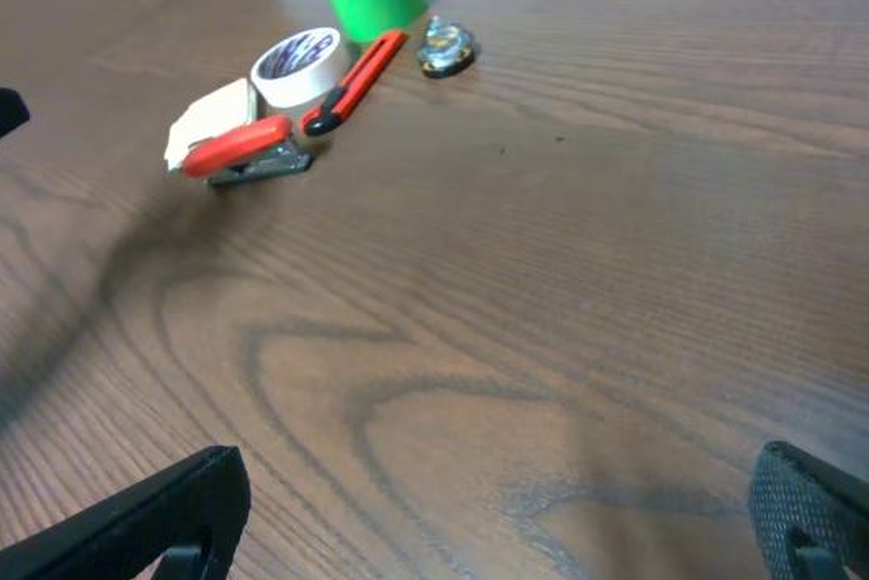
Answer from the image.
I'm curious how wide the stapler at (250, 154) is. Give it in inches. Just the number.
1.6

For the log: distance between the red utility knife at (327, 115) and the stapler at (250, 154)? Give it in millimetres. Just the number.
69

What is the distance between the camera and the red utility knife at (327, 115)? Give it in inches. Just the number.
16.8

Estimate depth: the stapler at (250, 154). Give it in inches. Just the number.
15.6

